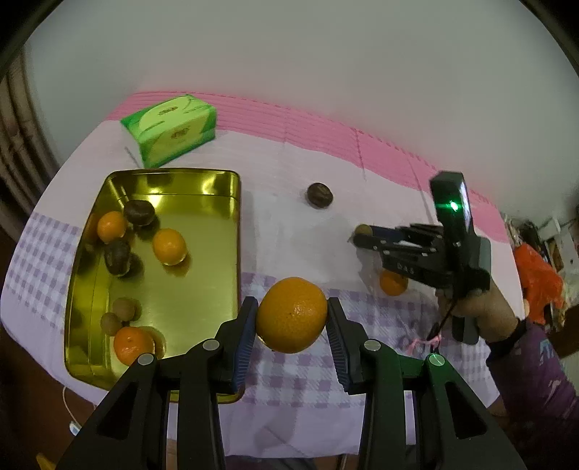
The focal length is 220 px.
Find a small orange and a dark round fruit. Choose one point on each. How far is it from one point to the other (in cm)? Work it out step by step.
Small orange: at (392, 284), depth ≈ 25.6 cm
Dark round fruit: at (319, 195), depth ≈ 29.5 cm
Gap across the image ≈ 14.6 cm
Depth gap = 29.5 - 25.6 = 3.9 cm
Straight-line distance = √(gap across the image² + depth gap²) = √(14.6² + 3.9²) = 15.1 cm
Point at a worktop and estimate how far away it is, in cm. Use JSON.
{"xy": [289, 202], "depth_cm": 30.0}
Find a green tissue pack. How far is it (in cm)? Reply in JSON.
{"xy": [172, 128], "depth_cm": 24.3}
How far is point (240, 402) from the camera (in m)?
0.171
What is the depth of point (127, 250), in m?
0.184
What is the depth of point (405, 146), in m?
0.471
